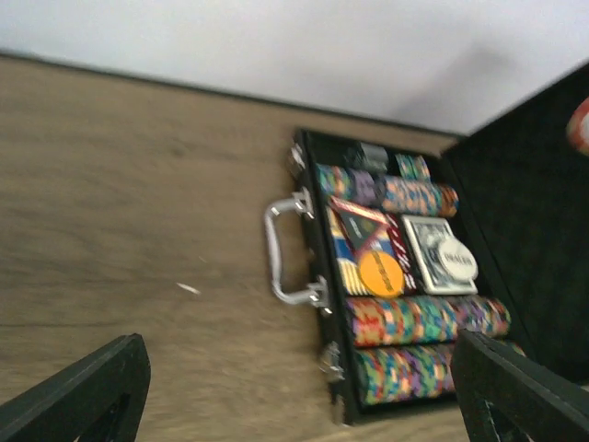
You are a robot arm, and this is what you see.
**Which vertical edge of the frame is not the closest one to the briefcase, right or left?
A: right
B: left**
B

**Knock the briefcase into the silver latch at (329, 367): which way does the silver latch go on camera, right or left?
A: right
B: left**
B

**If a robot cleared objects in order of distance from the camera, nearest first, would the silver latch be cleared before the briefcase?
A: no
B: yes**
B

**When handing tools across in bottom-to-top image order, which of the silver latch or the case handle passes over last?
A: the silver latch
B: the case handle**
B

